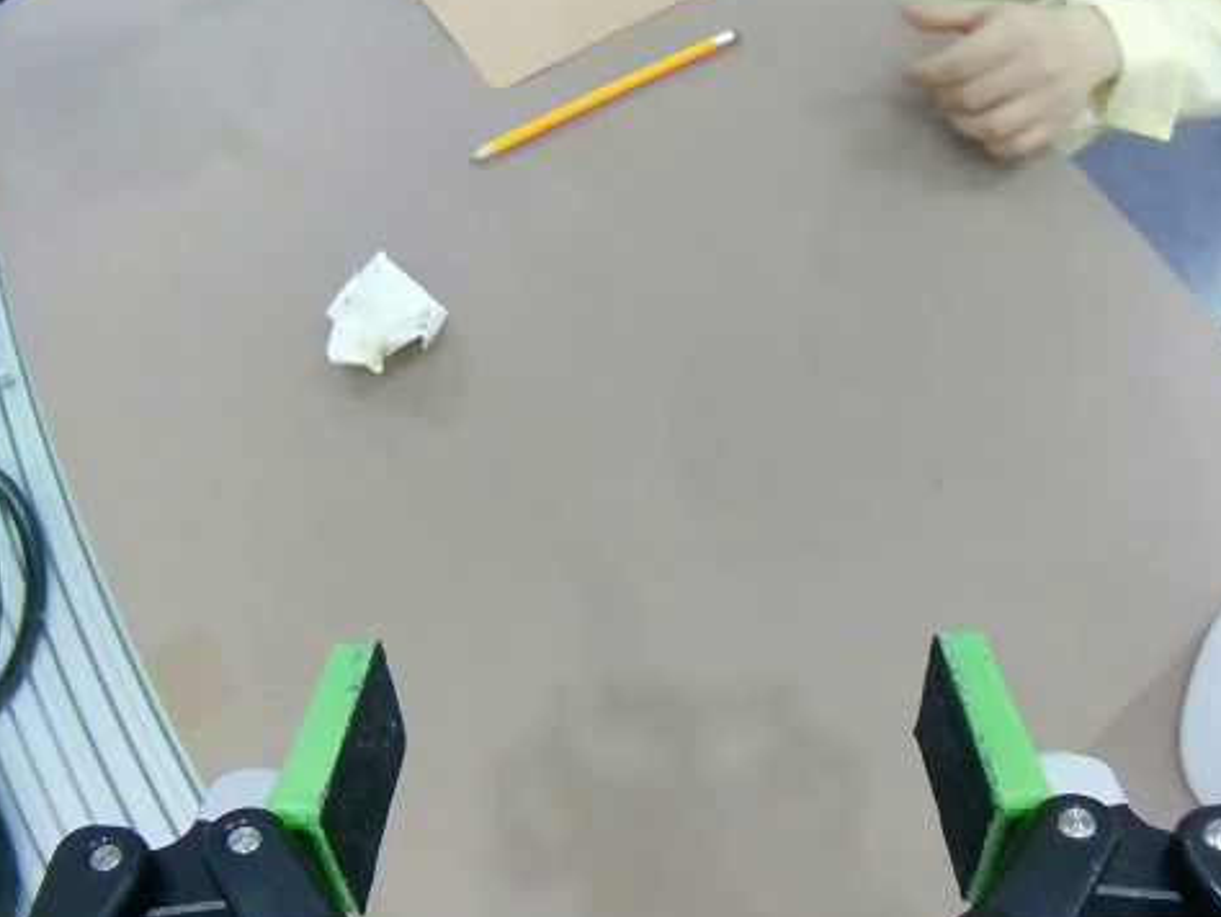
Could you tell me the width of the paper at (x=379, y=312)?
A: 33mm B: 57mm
B

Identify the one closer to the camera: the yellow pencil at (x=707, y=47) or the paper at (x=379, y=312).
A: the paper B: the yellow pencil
A

